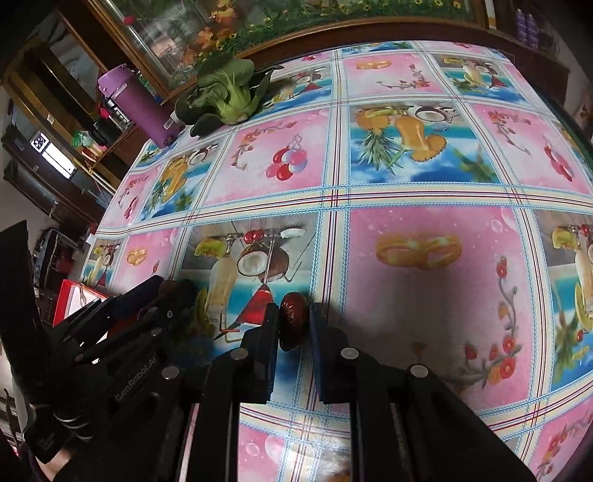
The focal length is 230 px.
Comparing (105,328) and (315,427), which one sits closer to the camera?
(315,427)

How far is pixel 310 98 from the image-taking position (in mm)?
248

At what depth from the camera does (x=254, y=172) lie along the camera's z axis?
0.209 m

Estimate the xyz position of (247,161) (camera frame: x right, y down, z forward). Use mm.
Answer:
(-49, -93, 224)

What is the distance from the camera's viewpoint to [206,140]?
0.968ft

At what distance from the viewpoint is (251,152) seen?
0.229 metres

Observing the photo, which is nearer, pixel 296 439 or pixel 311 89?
pixel 296 439

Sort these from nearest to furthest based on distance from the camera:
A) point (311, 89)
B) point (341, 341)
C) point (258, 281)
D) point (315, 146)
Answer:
point (341, 341) → point (258, 281) → point (315, 146) → point (311, 89)

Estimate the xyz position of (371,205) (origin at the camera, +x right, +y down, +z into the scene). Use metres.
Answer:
(0.052, -0.031, 0.146)

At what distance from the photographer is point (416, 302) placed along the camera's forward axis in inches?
4.33

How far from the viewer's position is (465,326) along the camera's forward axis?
93 millimetres

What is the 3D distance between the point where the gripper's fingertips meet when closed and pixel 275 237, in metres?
0.059

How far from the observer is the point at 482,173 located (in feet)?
0.403

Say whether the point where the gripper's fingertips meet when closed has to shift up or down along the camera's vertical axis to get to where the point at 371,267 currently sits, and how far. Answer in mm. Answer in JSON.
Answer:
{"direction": "up", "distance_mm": 27}

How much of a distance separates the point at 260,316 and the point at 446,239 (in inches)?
4.98

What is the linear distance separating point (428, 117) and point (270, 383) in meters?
0.244

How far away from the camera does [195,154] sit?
28.7 centimetres

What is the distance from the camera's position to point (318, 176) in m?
0.175

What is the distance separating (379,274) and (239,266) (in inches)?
3.86

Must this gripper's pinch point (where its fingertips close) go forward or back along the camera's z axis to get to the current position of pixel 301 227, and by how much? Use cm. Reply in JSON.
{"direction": "forward", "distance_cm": 2.9}

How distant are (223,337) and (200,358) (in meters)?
0.026

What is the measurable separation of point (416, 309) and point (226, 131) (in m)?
0.314

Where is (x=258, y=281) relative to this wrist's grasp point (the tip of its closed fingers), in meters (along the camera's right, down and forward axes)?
(-0.025, -0.015, 0.023)

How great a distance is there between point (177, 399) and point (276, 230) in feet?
0.427

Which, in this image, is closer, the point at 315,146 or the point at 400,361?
the point at 400,361

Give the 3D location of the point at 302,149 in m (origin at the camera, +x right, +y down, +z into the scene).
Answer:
(0.008, -0.095, 0.200)

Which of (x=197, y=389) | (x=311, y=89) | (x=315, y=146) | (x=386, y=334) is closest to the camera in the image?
(x=197, y=389)
